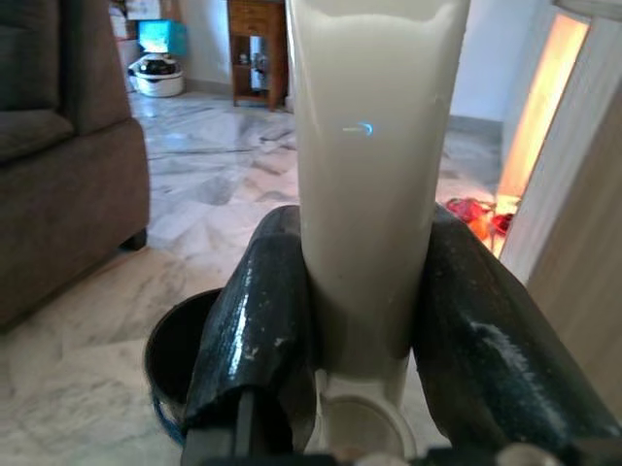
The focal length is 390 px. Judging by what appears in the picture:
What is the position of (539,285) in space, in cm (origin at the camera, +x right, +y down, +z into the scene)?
(50.2, 12.8, 86.8)

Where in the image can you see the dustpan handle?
(369, 146)

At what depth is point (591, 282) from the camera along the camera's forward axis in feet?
2.702

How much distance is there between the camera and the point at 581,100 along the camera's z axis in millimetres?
812

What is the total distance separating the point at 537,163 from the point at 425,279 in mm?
1151

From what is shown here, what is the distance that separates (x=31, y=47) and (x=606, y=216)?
49.44 inches

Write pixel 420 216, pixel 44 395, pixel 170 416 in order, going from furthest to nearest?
pixel 44 395 > pixel 170 416 > pixel 420 216

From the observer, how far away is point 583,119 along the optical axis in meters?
0.754

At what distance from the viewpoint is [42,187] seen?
0.931m

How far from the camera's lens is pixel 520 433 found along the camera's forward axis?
8.2cm

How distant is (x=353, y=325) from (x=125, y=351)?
1.124 meters

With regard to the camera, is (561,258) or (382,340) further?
(561,258)

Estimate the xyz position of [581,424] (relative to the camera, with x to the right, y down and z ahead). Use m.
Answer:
(0.051, 0.037, 0.075)

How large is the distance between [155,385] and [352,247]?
726 mm

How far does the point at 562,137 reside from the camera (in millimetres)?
875

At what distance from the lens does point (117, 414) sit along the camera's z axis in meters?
0.897

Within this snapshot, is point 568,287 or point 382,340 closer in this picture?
point 382,340

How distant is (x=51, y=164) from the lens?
0.944m
